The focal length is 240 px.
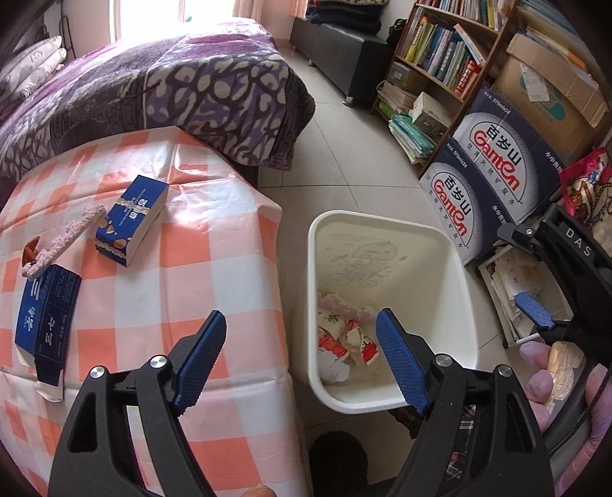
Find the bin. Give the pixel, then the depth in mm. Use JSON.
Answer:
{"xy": [394, 225], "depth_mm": 291}

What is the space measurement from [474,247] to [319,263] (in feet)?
1.788

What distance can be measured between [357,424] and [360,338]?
0.191m

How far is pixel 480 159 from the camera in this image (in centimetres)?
50.7

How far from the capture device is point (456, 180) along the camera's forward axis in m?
0.603

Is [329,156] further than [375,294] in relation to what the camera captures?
Yes

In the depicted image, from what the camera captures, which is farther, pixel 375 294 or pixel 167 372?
pixel 375 294

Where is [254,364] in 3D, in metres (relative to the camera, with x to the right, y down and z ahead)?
(-0.040, 0.094, 0.183)

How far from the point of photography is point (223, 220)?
0.811 feet

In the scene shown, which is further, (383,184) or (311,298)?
(383,184)

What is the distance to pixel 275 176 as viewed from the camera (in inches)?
25.80

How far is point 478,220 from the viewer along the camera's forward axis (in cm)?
54.8

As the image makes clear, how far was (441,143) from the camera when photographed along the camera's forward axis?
64.1cm

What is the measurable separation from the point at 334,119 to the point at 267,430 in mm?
1057

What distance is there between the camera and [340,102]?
1.020 meters

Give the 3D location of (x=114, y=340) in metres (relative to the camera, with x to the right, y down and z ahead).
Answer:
(-0.178, 0.083, 0.161)

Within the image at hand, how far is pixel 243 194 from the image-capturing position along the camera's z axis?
27.6 centimetres

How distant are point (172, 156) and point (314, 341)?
31.4cm
